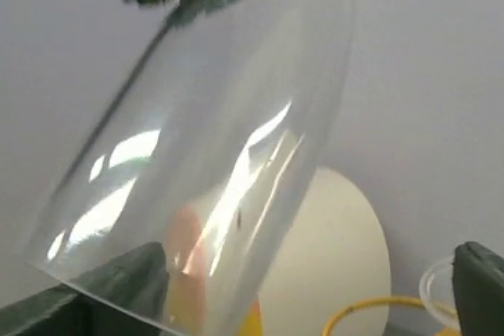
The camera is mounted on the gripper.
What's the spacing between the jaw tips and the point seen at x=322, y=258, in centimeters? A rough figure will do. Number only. 43
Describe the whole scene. A clear, shiny plastic object is tilted across the view, with bright reflections on it and something dark green at its top edge. Behind it are a rounded off-white shape and some orange and yellow, with a yellow cord-like strip to the right. Dark gripper parts show at the lower left and right edges, against a plain pale grey background.
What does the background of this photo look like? The background is a plain, pale grey surface with a slight purple tint.
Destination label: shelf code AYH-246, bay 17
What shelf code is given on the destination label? AYH-246
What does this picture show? It shows a close view of a tilted, see-through plastic object in front of a rounded off-white shape, with dark gripper parts at the edges.
